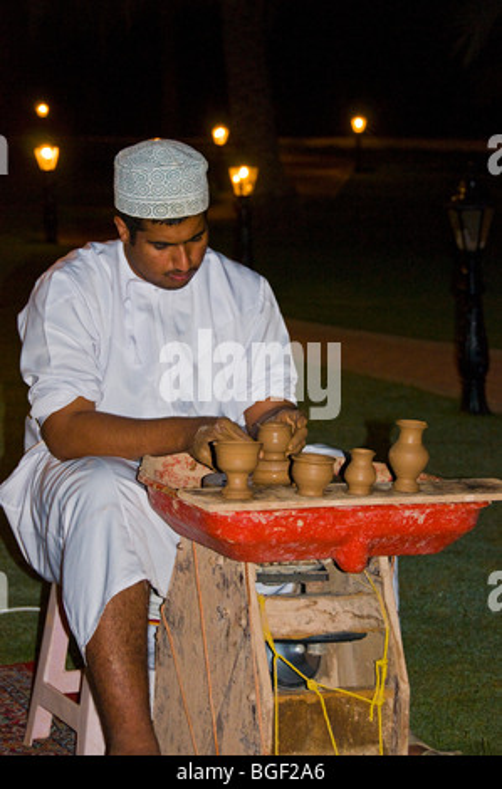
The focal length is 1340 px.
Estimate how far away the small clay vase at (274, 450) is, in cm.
327.7
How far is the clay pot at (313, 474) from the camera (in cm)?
292.6
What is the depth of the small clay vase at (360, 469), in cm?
297.5
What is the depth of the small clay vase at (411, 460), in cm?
308.4
